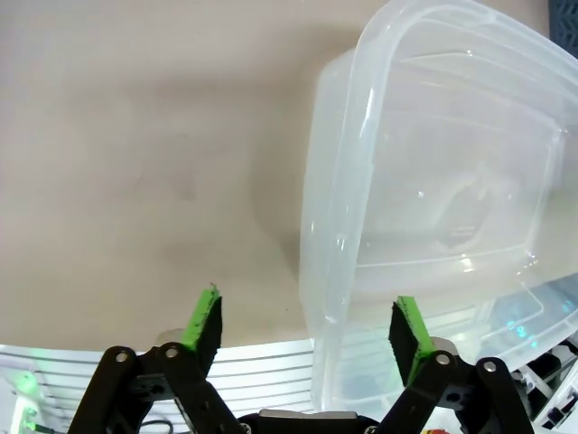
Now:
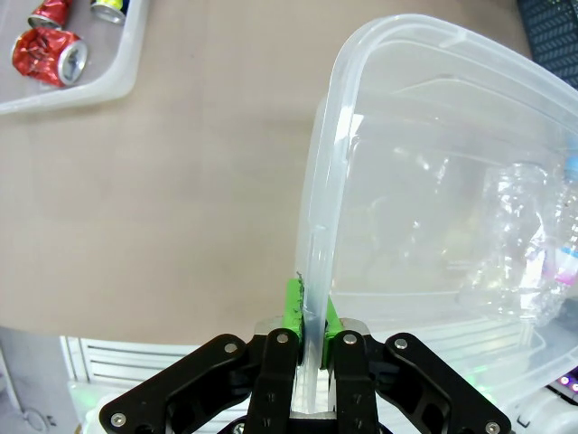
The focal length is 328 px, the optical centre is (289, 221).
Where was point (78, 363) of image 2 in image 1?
out of view
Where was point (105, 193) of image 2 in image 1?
out of view
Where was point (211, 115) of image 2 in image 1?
out of view
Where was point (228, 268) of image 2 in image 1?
out of view
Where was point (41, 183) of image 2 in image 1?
out of view
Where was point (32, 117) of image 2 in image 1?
out of view
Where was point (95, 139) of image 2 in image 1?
out of view
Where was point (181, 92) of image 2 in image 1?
out of view
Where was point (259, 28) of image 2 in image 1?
out of view
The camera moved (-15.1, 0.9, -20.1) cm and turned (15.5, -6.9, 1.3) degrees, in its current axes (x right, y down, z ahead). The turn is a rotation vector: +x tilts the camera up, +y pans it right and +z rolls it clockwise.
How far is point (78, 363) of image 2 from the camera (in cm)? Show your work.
Same point in image 1: out of view, so can't triangulate
Estimated depth ≈ 48.9 cm
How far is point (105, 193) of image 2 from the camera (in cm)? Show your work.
Same point in image 1: out of view, so can't triangulate
Estimated depth ≈ 33.4 cm
